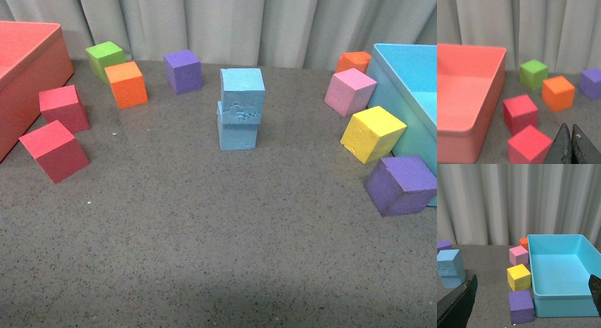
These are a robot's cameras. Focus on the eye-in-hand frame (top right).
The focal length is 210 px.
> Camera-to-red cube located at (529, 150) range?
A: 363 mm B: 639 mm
A
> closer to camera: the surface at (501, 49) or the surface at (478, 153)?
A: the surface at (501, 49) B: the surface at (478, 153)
B
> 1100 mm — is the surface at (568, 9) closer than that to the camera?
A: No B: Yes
B
